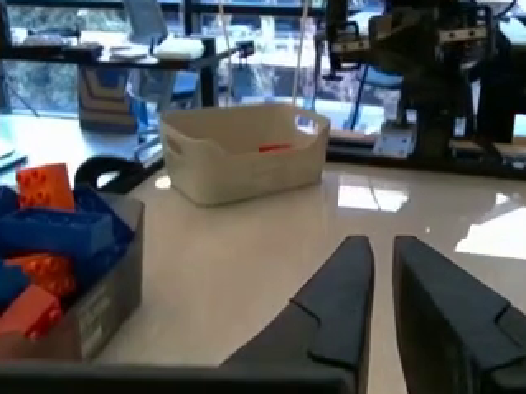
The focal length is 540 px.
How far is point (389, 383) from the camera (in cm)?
36.1
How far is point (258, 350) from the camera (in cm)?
6.3
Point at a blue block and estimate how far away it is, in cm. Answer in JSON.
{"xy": [32, 231], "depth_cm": 35.3}
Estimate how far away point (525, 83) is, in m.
1.03
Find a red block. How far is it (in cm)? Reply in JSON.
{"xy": [32, 315], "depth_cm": 30.4}
